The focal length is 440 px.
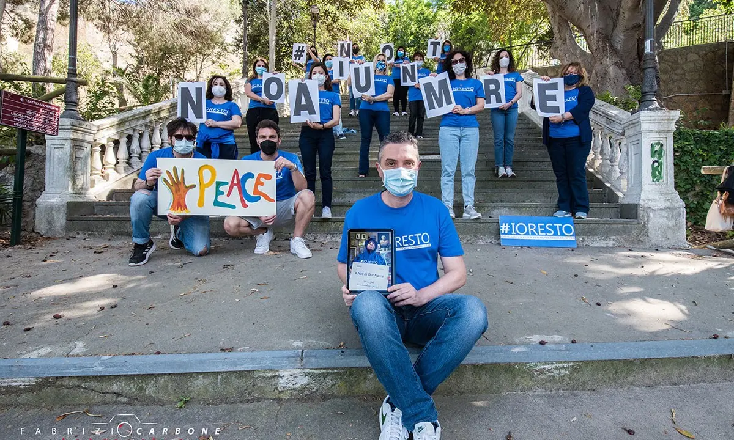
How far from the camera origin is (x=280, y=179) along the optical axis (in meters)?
4.83

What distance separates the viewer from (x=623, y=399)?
2299mm

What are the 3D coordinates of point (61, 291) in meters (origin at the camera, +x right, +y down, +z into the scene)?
(-2.57, 0.60, 3.68)

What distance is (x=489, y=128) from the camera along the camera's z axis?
1015 centimetres

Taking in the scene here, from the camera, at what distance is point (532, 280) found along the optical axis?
3.93 m

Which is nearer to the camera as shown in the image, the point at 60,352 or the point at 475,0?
the point at 60,352

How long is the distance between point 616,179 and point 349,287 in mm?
6042

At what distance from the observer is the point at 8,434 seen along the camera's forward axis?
2027mm

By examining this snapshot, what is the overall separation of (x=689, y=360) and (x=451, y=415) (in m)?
1.42

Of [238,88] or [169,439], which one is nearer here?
[169,439]

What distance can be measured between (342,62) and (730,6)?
42.5 feet

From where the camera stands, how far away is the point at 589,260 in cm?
464

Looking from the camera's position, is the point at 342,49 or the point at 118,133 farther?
the point at 342,49

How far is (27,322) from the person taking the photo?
118 inches

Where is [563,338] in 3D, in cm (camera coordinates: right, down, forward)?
(120, 72, 267)

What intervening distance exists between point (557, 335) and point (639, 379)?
0.47 meters

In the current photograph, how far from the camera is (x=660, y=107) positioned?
5.82 metres

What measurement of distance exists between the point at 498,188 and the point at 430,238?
504 centimetres

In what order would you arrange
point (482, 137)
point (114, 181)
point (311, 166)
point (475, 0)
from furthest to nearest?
1. point (475, 0)
2. point (482, 137)
3. point (114, 181)
4. point (311, 166)

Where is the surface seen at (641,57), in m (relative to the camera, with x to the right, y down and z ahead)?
(7.58, -4.48, 12.05)

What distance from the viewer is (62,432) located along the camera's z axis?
2.05 m

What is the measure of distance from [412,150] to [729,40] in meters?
20.8

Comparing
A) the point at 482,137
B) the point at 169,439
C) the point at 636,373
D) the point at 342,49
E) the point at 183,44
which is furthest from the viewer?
the point at 183,44
